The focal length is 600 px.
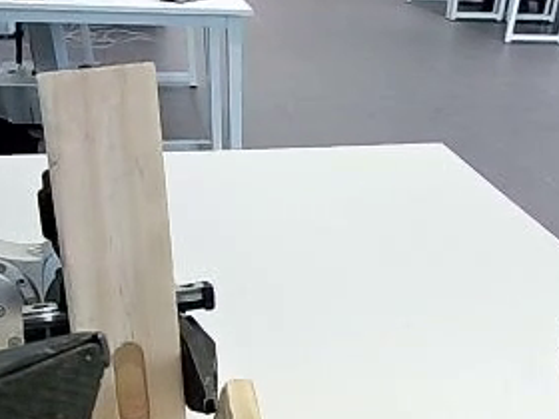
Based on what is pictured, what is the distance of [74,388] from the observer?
8.9 centimetres

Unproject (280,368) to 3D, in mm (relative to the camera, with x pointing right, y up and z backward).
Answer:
(1, -119, -444)

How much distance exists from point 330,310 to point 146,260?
318 millimetres

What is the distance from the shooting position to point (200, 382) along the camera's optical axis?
0.227 m

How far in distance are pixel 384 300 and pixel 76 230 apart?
36.3 centimetres

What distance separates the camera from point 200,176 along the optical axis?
78.0 cm

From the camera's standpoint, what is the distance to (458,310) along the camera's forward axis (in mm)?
507

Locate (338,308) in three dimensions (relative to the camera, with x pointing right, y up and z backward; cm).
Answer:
(5.1, -8.5, -51.4)

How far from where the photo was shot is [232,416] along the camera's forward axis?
8.78 inches

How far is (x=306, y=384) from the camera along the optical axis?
426 millimetres

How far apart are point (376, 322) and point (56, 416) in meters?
0.431

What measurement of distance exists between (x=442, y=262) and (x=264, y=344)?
0.691ft

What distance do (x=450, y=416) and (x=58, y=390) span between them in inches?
14.24

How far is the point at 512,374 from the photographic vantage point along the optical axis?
1.414 ft

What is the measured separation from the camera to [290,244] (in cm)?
62.0

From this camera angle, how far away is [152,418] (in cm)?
22.0

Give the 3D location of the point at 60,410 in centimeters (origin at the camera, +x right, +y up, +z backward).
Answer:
(-3.1, -2.8, -8.4)
